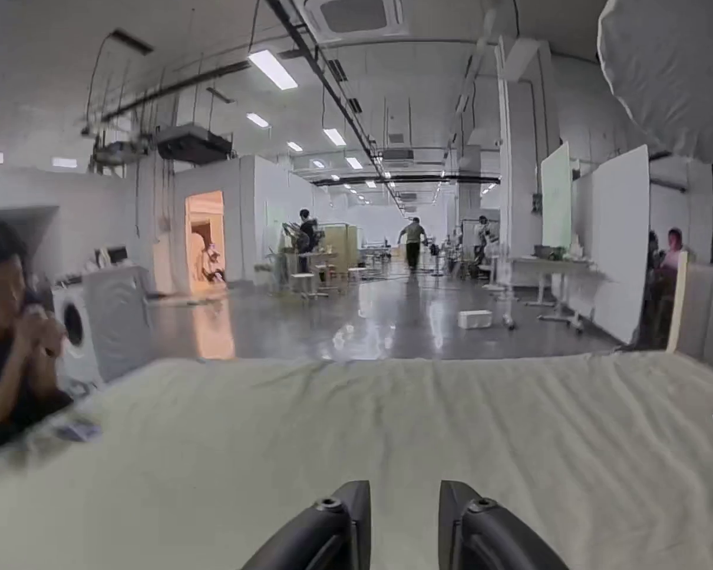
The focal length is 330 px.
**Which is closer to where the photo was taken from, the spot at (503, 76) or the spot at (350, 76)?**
the spot at (503, 76)

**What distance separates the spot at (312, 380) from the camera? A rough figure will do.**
approx. 87 cm

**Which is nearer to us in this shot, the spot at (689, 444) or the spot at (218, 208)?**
the spot at (689, 444)

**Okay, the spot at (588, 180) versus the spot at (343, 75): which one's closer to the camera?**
the spot at (588, 180)

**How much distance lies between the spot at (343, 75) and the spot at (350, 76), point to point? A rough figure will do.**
approx. 16 cm

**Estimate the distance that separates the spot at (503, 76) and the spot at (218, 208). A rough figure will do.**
approx. 619 cm

